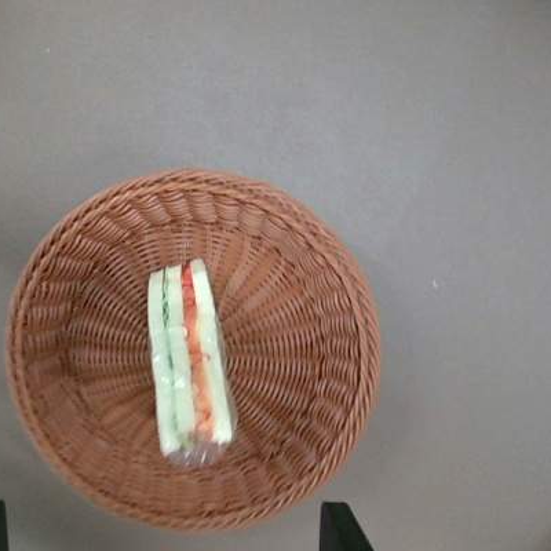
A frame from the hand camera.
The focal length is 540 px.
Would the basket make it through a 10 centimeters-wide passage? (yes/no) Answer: No
